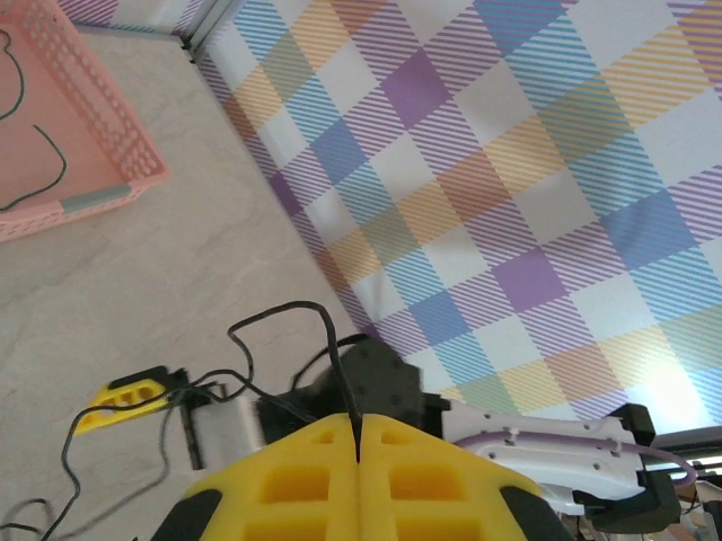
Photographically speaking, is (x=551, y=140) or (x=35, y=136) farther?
(x=551, y=140)

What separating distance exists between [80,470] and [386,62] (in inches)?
26.34

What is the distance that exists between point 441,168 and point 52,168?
536 mm

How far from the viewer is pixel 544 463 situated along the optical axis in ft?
1.222

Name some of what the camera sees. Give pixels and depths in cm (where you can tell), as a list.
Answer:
- pink basket (107,147): 57.2 cm
- thin black cable (275,310)

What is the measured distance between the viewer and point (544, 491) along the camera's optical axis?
423 millimetres

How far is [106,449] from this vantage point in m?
0.451

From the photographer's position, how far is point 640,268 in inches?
24.54

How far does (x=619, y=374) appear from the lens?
2.260 feet

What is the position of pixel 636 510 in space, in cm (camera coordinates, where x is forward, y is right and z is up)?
(38.1, 24.5, -20.7)

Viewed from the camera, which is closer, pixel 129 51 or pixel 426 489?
pixel 426 489

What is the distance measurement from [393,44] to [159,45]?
39.6cm

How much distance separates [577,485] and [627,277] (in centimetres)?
36.5

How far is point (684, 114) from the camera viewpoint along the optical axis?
1.775 ft

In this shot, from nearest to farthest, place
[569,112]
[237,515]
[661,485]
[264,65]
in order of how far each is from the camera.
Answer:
[237,515] → [661,485] → [569,112] → [264,65]

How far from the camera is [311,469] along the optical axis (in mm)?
70

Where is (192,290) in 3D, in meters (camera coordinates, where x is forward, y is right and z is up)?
(0.600, -0.220, -0.025)

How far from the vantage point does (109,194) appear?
47.7 centimetres
